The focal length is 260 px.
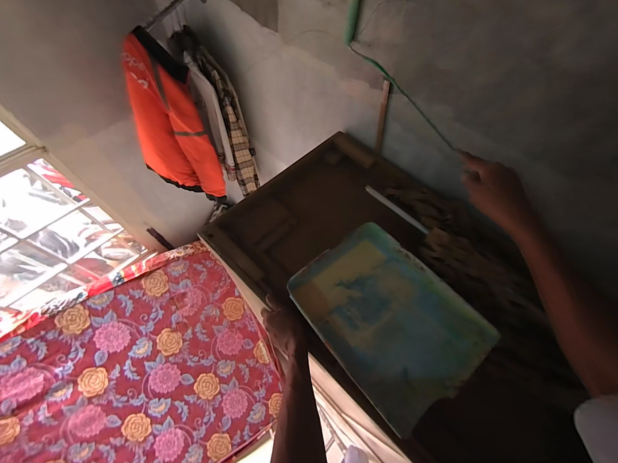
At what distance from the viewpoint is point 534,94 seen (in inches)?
17.75

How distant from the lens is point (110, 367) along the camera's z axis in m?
1.875

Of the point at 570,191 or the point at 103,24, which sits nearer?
the point at 570,191

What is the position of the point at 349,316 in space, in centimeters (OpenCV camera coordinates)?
(8.8, 18.6, 57.2)

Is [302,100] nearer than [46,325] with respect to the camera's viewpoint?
Yes

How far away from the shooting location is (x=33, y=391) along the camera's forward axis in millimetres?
1765

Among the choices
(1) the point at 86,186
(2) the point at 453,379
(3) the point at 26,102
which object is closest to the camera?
(2) the point at 453,379

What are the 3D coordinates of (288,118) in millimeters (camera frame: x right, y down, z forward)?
(-85, -461, 1067)

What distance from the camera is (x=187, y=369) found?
6.631 feet

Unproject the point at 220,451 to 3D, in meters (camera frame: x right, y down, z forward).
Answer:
(-0.677, 1.681, 2.006)

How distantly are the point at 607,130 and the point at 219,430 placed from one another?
258.5 cm

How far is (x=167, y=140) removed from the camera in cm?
119.9

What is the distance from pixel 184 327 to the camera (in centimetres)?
204.3

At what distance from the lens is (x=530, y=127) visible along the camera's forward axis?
1.577 ft

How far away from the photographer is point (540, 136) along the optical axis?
0.479m

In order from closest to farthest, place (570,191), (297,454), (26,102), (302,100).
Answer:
1. (297,454)
2. (570,191)
3. (302,100)
4. (26,102)

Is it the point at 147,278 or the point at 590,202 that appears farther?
the point at 147,278

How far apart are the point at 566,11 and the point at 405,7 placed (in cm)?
27.9

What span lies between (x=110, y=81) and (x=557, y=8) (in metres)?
1.699

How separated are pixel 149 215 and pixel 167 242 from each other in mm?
301

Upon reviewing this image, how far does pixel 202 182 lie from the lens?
4.612 feet

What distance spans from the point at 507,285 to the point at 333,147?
1.919ft

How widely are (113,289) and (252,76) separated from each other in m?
1.760
